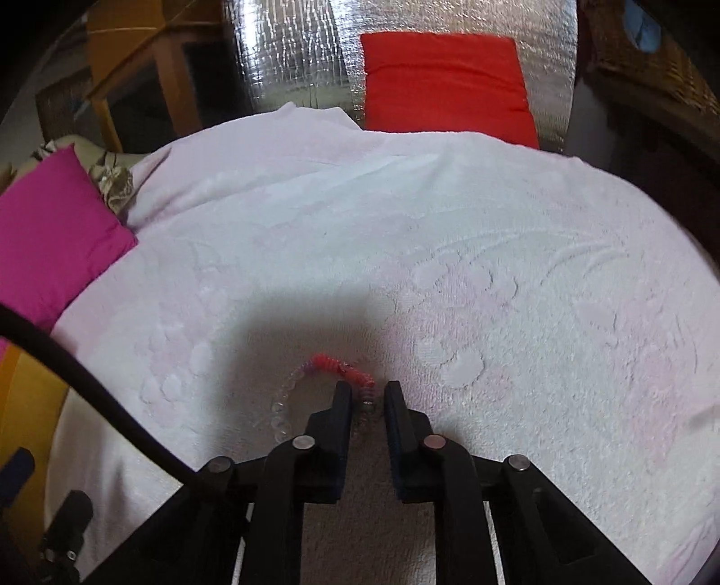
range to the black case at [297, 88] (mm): Black case not found.
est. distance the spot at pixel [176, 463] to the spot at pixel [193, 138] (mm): 562
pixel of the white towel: [495, 279]
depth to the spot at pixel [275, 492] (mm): 56
